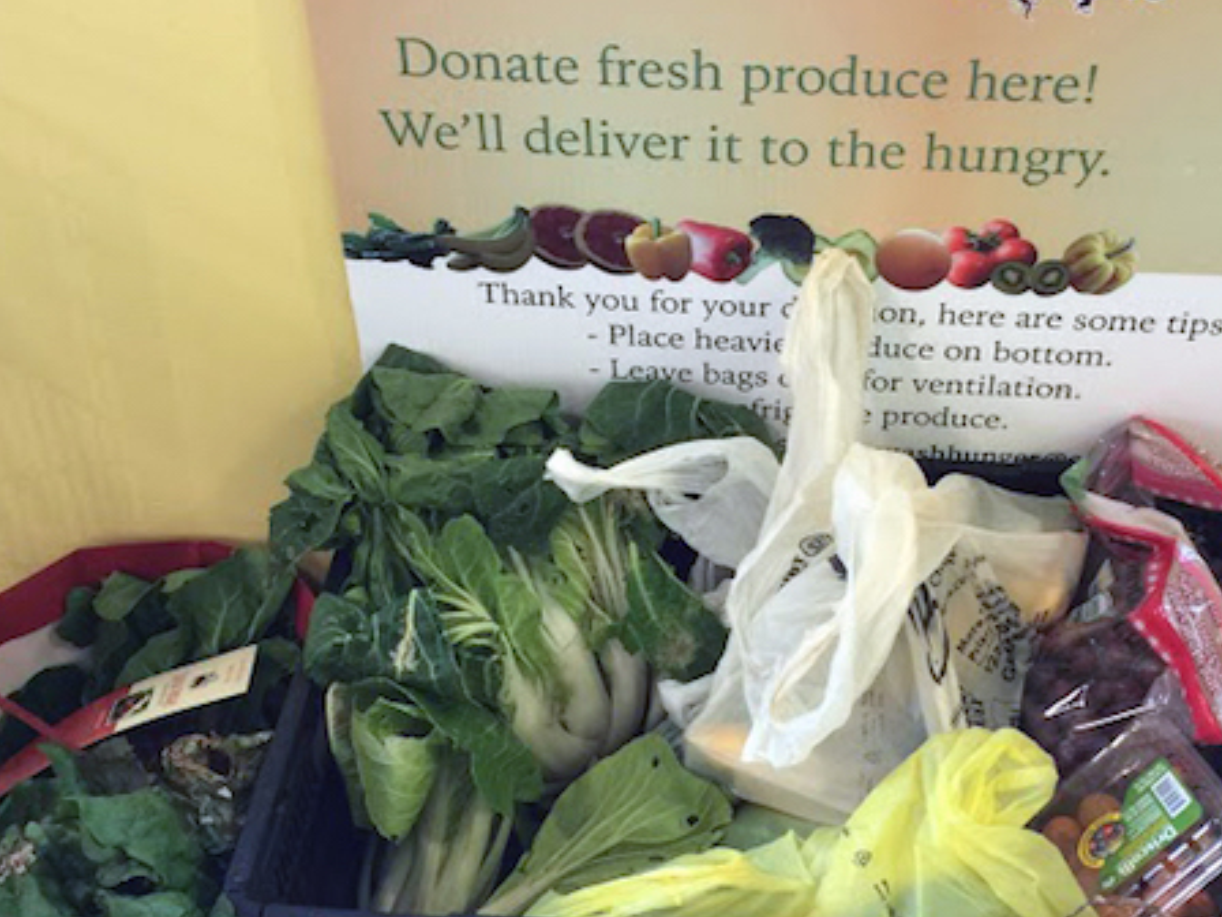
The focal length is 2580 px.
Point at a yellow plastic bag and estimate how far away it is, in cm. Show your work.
Location: (885, 866)
Edge pixels: (535, 915), (1048, 844)
Size in pixels = sqrt((1048 - 535)^2 + (915 - 844)^2) = 518 px
Actual size: about 27.2 cm
Distance = focal length * actual size / size in pixels = 2580 * 27.2 / 518 = 135.5 cm
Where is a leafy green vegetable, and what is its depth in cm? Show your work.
Location: (484, 609)
Edge pixels: (429, 910), (522, 391)
Size in pixels = sqrt((522 - 429)^2 + (910 - 391)^2) = 527 px
Actual size: about 30.3 cm
Distance = focal length * actual size / size in pixels = 2580 * 30.3 / 527 = 148.3 cm
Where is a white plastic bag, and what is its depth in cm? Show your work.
Location: (871, 593)
Edge pixels: (833, 822), (866, 277)
Size in pixels = sqrt((866 - 833)^2 + (822 - 277)^2) = 546 px
Actual size: about 30.5 cm
Distance = focal length * actual size / size in pixels = 2580 * 30.5 / 546 = 144.1 cm
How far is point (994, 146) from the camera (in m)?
1.43
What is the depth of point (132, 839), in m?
1.38
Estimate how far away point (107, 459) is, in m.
1.62
